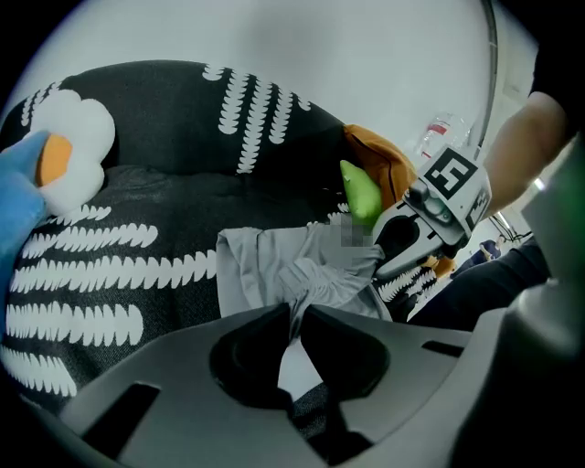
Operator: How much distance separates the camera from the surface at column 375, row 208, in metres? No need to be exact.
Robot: 0.37 metres.
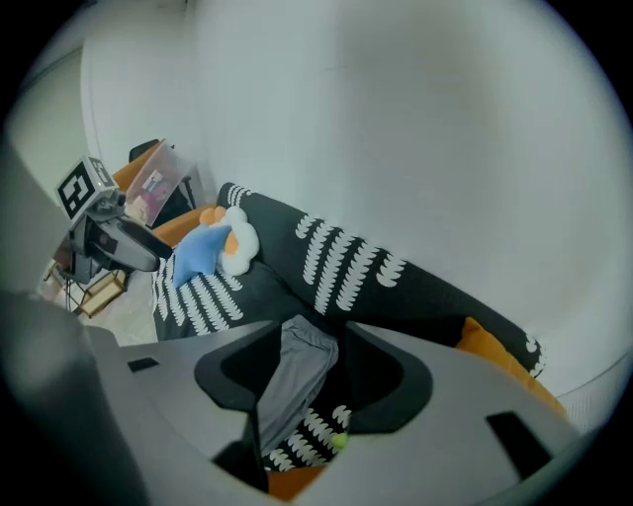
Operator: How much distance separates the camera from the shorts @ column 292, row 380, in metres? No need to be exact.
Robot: 0.32 metres.
